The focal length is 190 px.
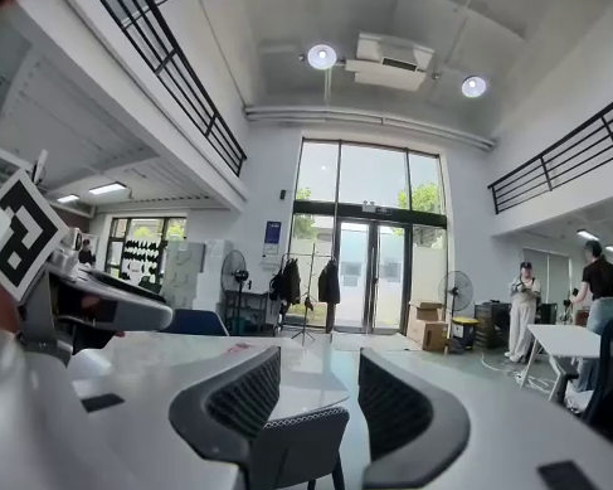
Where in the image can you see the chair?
[293,445]

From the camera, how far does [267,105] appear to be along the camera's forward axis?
4.362 m

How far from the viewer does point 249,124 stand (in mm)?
4465

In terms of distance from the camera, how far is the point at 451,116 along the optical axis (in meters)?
3.856

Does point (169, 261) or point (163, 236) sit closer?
point (169, 261)

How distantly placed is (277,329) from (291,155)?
3796mm

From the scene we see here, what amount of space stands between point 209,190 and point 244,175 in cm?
138.2

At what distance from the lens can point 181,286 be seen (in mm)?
3422

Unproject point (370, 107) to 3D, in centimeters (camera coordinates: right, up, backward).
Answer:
(153.0, 344.0, -403.8)

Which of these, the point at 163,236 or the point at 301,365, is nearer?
the point at 301,365

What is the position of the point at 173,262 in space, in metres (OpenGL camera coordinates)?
(-2.767, -0.331, -3.528)

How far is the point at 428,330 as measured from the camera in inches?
106.35

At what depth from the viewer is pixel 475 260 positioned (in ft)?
11.082

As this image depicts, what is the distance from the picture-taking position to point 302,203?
13.720ft

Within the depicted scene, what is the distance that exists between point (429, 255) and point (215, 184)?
451.4cm

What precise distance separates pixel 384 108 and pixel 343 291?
4.561 m

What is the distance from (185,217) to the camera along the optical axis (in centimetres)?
439.5

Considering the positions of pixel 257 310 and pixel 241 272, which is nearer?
pixel 241 272
